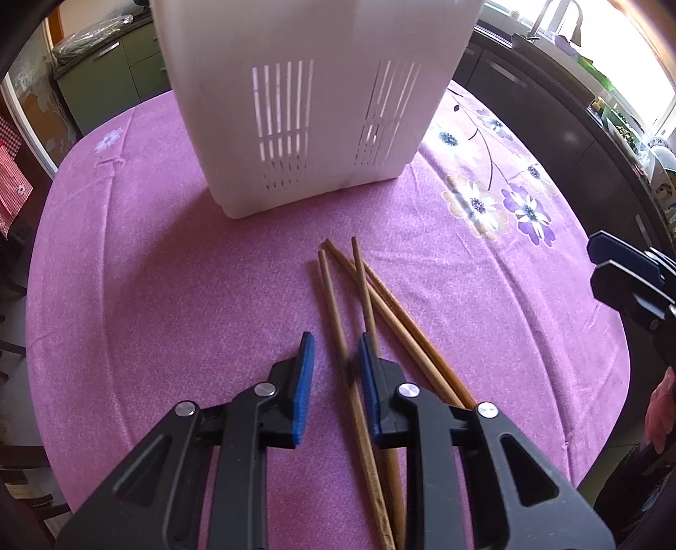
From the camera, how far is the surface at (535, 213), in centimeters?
Around 19.5 centimeters
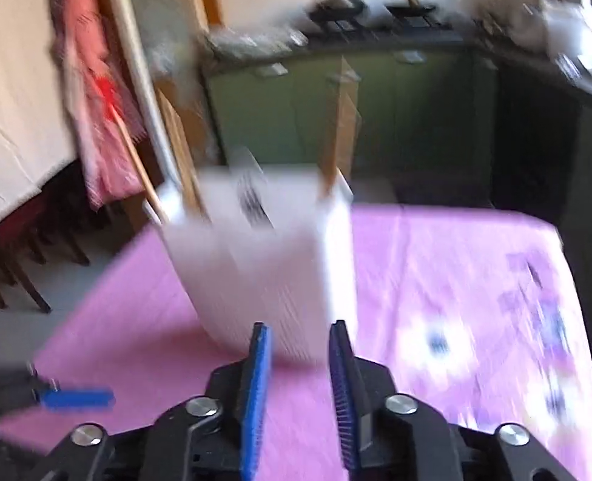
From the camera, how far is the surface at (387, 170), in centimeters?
Around 188.7 centimeters
